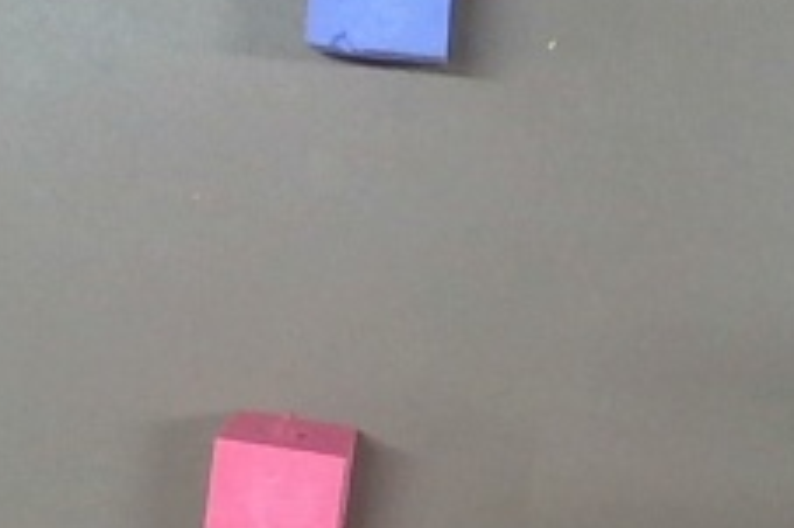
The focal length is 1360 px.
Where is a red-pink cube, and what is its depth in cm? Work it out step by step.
Location: (278, 466)
Edge pixels: (211, 483), (346, 507)
Size in the image = sqrt((346 - 211)**2 + (507 - 483)**2) = 137 px
Actual size ~ 6.2 cm
Distance from the camera = focal length * actual size / size in the image = 1360 * 6.2 / 137 = 61.5 cm
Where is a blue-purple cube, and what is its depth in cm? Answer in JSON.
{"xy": [379, 1], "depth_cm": 58.4}
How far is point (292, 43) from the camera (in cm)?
64.6
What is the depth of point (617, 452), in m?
0.664
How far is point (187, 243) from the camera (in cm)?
65.8
